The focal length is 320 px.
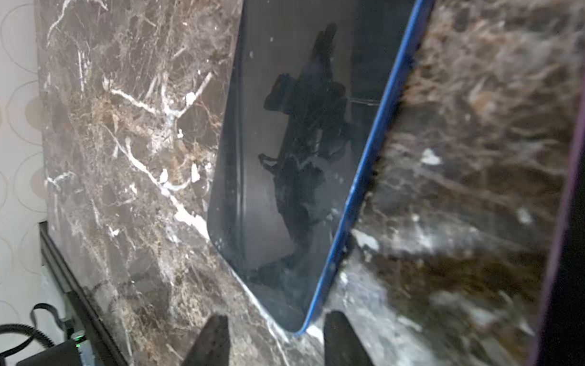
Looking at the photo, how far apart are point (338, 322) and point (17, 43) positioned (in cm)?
62.7

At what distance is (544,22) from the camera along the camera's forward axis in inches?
2.78

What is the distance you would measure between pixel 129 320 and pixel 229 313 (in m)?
0.16

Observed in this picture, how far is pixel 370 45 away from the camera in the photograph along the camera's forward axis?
90mm

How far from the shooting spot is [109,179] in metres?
0.28

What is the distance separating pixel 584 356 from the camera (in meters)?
0.07

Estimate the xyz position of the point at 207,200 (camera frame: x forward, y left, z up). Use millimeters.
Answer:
(173, 46, -8)

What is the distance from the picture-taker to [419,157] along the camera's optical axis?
0.09 meters

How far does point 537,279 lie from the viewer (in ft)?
0.27

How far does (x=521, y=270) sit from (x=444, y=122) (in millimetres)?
38

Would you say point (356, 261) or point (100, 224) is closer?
point (356, 261)

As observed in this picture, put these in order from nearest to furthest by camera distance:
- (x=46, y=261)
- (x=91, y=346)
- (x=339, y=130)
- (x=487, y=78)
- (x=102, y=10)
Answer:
(x=487, y=78) → (x=339, y=130) → (x=102, y=10) → (x=91, y=346) → (x=46, y=261)

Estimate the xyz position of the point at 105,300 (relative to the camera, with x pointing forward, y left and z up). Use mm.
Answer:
(324, 186, -108)

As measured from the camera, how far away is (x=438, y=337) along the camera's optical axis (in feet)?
0.33

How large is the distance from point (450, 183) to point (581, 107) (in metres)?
0.03

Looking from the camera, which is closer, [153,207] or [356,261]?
[356,261]

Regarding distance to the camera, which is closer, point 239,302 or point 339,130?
point 339,130

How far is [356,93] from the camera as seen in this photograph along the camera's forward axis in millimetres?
95

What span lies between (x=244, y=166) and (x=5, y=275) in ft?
2.05

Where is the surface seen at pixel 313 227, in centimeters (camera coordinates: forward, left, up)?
(11.6, -0.7, -1.4)

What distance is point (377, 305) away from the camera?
0.367ft

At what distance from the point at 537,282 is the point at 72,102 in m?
0.41

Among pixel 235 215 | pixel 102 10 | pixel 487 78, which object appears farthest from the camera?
pixel 102 10
